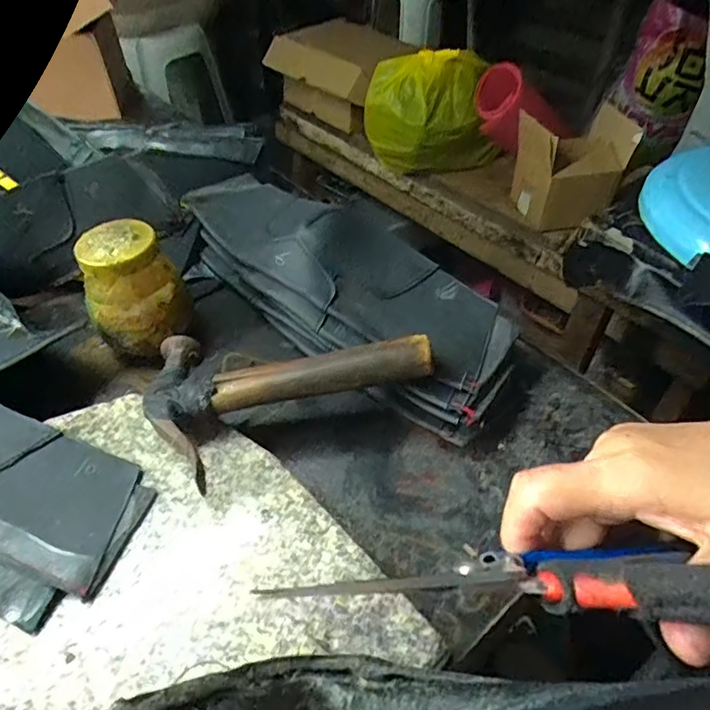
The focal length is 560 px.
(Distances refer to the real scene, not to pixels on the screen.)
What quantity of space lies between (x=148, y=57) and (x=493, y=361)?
65.70 inches

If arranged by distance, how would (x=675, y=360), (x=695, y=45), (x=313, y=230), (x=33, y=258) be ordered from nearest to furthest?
1. (x=313, y=230)
2. (x=33, y=258)
3. (x=675, y=360)
4. (x=695, y=45)

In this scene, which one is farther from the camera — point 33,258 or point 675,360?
point 675,360

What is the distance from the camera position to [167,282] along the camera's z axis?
0.411m

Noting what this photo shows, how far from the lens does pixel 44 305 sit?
0.504 m

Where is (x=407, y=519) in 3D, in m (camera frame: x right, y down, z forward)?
(0.032, 0.099, 0.335)

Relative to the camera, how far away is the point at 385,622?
0.910ft

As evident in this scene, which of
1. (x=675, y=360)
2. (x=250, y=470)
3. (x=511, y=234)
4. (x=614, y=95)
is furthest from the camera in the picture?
(x=614, y=95)

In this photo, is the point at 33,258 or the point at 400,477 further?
the point at 33,258

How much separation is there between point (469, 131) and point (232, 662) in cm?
94.0

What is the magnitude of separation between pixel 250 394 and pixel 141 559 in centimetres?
11.0

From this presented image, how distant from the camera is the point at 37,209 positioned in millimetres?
469

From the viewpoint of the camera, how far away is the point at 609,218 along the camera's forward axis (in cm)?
70.5

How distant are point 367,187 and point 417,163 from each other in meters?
0.195

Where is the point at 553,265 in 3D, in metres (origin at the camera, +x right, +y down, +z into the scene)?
(0.343, -0.155, 0.964)

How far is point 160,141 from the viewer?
21.76 inches

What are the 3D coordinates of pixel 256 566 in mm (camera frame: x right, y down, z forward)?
(-53, 114, 299)

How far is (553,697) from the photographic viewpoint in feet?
0.481

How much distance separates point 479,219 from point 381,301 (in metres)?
0.741

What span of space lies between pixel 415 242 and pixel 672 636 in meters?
1.215

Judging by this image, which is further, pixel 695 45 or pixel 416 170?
pixel 695 45

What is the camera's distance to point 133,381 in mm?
424

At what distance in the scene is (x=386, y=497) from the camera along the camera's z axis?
34.5 centimetres
